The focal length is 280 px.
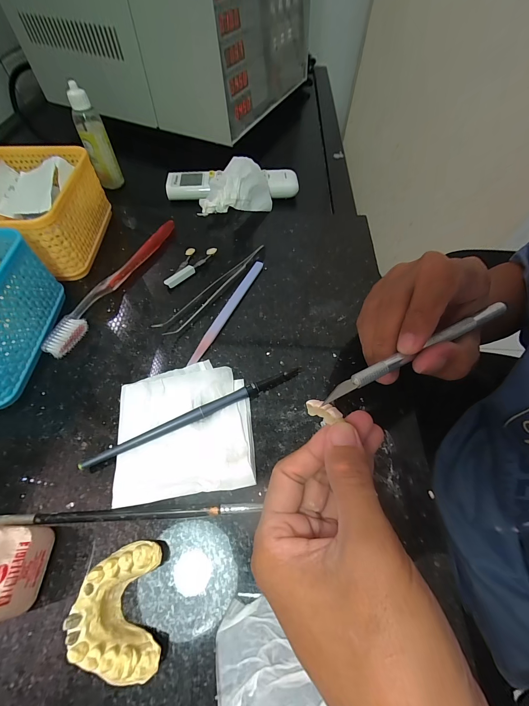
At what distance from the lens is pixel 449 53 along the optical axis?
1.00 metres

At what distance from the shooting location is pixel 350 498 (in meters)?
0.12

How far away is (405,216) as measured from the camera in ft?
3.81

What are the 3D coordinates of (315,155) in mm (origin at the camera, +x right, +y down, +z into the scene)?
(141, -551, 805)

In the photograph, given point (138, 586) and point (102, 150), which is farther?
point (102, 150)

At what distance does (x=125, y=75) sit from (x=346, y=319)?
0.48 m

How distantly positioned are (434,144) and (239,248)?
1.16 m

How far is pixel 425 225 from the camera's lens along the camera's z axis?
3.904 ft

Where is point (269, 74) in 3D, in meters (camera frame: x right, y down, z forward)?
(0.007, -0.444, 0.462)

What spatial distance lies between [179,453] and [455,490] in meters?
0.35

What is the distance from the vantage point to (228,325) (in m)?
0.25

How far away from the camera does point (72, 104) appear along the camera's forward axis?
325 mm

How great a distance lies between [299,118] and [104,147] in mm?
500

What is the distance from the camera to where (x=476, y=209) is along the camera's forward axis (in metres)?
1.16

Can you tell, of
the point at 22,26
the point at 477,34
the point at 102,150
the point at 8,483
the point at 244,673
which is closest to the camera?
the point at 244,673

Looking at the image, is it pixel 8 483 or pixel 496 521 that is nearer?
pixel 8 483

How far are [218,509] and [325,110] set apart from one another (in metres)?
1.02

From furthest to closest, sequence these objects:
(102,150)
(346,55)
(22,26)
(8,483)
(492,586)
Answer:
(346,55)
(22,26)
(102,150)
(492,586)
(8,483)

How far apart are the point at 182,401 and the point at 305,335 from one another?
119 millimetres

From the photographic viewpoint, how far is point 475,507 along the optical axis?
1.053 feet

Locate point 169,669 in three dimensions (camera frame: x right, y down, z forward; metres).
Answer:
(-0.049, 0.160, 0.136)

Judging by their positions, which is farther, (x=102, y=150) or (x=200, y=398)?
(x=102, y=150)

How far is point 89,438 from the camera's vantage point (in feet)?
0.64
